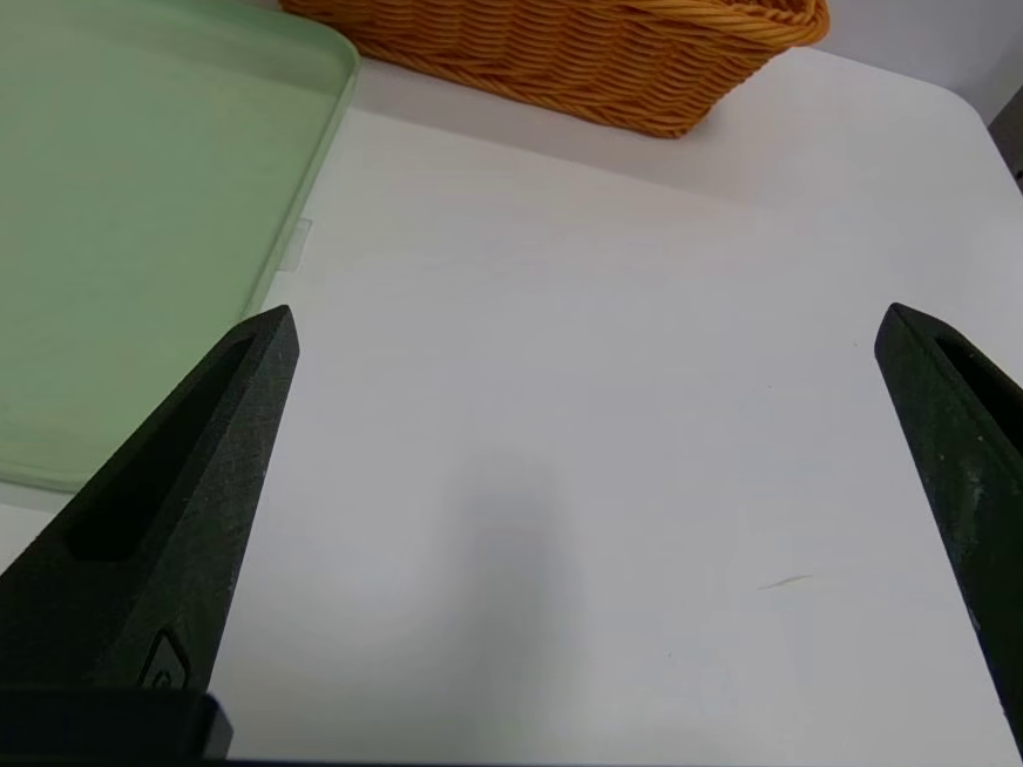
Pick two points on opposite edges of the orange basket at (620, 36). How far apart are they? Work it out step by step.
Physical size ~ 22.8 cm
Edges: (349, 36), (821, 36)
Apparent size = 821 - 349 = 472 px
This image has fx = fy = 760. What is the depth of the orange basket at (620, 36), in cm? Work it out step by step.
Distance from the camera = focal length * physical size / apparent size = 760 * 22.8 / 472 = 36.7 cm
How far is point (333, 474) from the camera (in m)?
0.247
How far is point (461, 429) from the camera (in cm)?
26.9
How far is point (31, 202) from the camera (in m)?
0.283
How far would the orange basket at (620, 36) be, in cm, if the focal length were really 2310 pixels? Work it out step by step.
Distance from the camera = focal length * physical size / apparent size = 2310 * 22.8 / 472 = 111.6 cm
